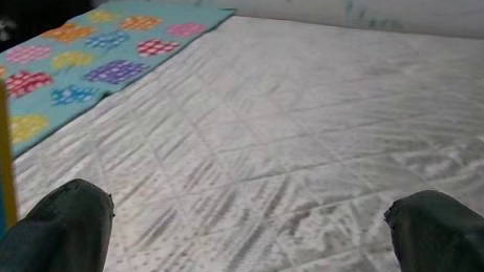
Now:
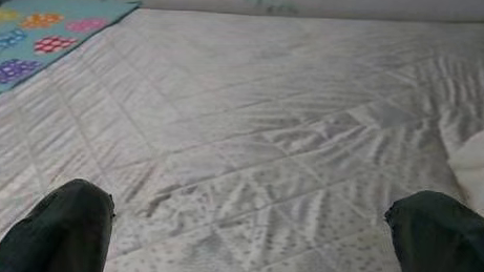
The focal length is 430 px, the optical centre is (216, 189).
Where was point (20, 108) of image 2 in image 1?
[136, 110]
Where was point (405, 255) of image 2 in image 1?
on the gripper
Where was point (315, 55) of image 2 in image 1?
[430, 74]
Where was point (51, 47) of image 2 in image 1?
[155, 50]
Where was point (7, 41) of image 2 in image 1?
[111, 42]
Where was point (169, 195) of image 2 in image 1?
[308, 213]
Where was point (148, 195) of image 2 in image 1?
[286, 211]
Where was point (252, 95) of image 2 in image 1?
[372, 112]
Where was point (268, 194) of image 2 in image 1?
hidden
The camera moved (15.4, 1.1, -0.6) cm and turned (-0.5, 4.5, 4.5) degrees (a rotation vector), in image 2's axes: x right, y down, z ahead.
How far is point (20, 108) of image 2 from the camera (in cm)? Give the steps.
In image 1: (136, 110)
Lens distortion: small
Without the rotation = (136, 110) rotated by (0.5, -4.5, -4.5) degrees = (94, 113)
Disparity in x = 94 - 20 = 74 px
Pixels from centre = 94 - 216 = -122 px
Depth = (focal length * move right - pixels from centre * move ahead) / disparity = (430 * 15.4 - (-122) * (-0.6)) / 74 = (6622 - 73.2) / 74 = 6548.8 / 74 = 88.5 cm
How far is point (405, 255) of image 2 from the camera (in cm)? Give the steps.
In image 1: it moves with the camera, so can't triangulate
Depth: about 9.7 cm
